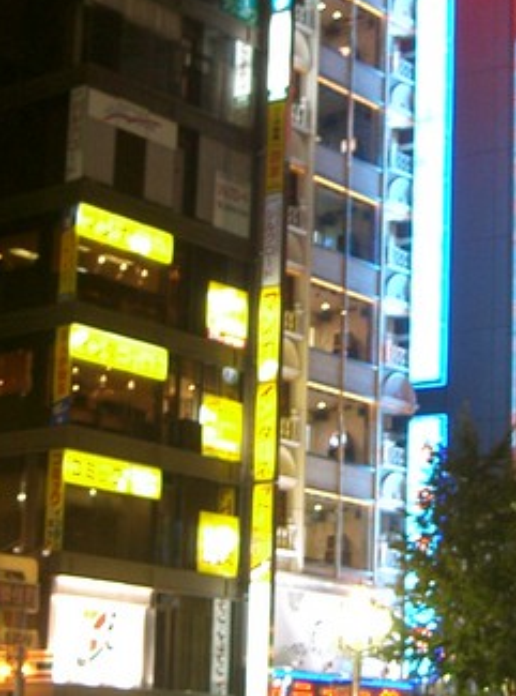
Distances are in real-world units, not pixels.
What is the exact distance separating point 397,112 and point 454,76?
5.10 meters

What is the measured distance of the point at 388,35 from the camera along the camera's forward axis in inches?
2691

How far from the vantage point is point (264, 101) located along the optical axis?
60.8m

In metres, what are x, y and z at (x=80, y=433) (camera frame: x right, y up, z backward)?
(-5.06, -2.44, -53.98)

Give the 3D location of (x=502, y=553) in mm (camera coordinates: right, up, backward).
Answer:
(6927, -5844, -52745)

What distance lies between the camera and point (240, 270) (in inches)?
2373

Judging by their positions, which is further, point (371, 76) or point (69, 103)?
point (371, 76)

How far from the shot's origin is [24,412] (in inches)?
2180

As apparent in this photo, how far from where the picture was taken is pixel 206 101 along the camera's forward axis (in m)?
60.1

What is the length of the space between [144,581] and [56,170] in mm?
12469

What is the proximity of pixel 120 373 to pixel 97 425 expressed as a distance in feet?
6.14

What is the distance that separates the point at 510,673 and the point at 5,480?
1582 centimetres

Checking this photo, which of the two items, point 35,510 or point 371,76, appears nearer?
point 35,510

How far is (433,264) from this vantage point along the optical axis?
65811mm

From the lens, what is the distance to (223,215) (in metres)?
59.8

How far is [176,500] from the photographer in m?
57.3

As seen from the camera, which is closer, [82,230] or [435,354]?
[82,230]

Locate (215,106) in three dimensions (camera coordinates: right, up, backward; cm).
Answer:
(-137, 779, -6031)

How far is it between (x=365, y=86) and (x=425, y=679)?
2108 centimetres

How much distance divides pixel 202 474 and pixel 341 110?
15.6 m

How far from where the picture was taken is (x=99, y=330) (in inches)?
2167
